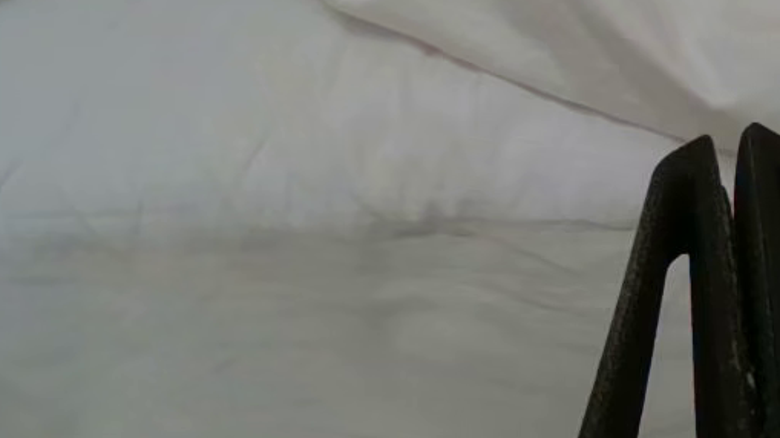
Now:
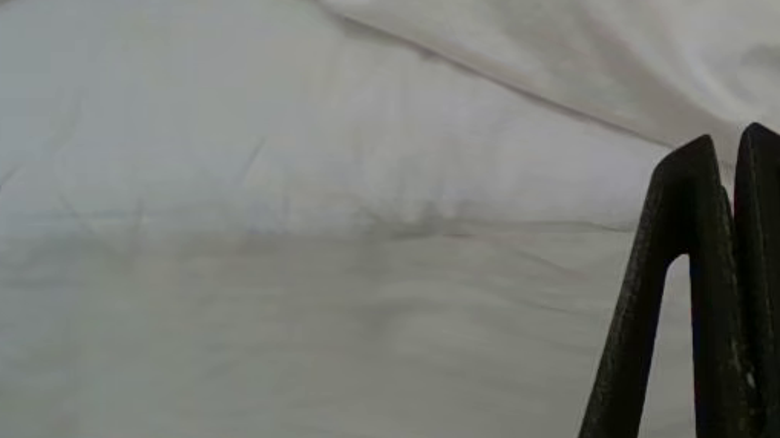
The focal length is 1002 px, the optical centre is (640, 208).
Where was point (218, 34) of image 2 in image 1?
[220, 32]
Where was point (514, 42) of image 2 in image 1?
[516, 40]
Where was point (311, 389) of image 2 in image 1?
[313, 387]
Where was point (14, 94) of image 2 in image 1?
[15, 91]
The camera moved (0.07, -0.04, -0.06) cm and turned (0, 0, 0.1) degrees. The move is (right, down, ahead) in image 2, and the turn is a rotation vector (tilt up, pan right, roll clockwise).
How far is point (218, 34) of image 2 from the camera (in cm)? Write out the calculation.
In image 1: (220, 32)
Lens distortion: small
Without the rotation = (220, 32) rotated by (0, 0, -0.1) degrees = (220, 33)
Disparity in x = 220 − 218 = 2 px, too small to triangulate
Depth by eye ≈ 44.2 cm
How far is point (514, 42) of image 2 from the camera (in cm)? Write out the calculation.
In image 1: (516, 40)
Lens distortion: small
Without the rotation = (516, 40) rotated by (0, 0, -0.1) degrees = (516, 40)
Disparity in x = 516 − 514 = 2 px, too small to triangulate
Depth by eye ≈ 40.8 cm
